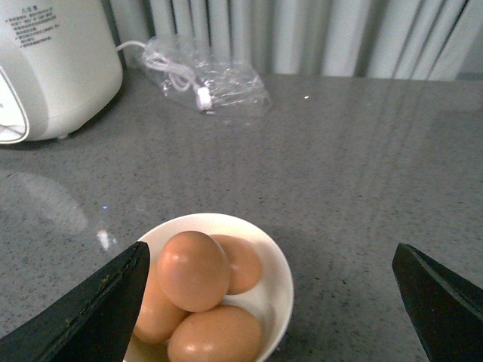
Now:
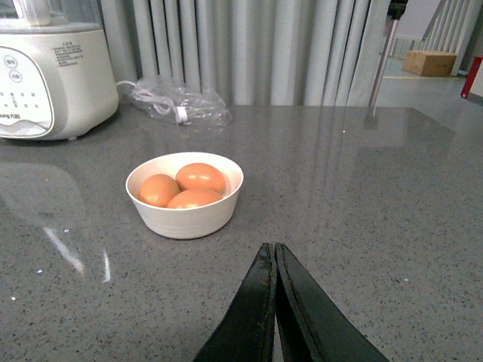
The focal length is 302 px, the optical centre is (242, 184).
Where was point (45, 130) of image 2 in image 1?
[20, 136]
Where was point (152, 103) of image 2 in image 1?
[167, 74]
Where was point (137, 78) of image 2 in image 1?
[149, 34]
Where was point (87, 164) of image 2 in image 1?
[76, 188]
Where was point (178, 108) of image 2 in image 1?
[200, 92]
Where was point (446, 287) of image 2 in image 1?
out of view
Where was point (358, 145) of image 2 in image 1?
[452, 163]
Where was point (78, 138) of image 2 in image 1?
[69, 135]
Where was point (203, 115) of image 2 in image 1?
[232, 102]
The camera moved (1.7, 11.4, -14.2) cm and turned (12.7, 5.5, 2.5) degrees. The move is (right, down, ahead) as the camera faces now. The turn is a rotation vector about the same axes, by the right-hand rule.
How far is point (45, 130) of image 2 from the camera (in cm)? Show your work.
Same point in image 1: (20, 136)
Lens distortion: small
Corrected for the turn = (20, 136) rotated by (-12.7, -5.5, -2.5) degrees = (-27, 213)
Parallax in y = 213 - 130 = 83 px
Pixels from centre = 213 - 184 = 29 px
Depth = (focal length · move down - pixels from centre · move ahead) / parallax = (302 · 11.4 - 29 · (-14.2)) / 83 = (3442.8 - (-411.8)) / 83 = 3854.6 / 83 = 46.4 cm
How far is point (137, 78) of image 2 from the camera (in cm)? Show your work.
Same point in image 1: (149, 34)
Lens distortion: small
Corrected for the turn = (149, 34) rotated by (-12.7, -5.5, -2.5) degrees = (120, 111)
Parallax in y = 111 - 78 = 33 px
Pixels from centre = 111 - 184 = -73 px
Depth = (focal length · move down - pixels from centre · move ahead) / parallax = (302 · 11.4 - (-73) · (-14.2)) / 33 = (3442.8 - 1036.6) / 33 = 2406.2 / 33 = 72.9 cm
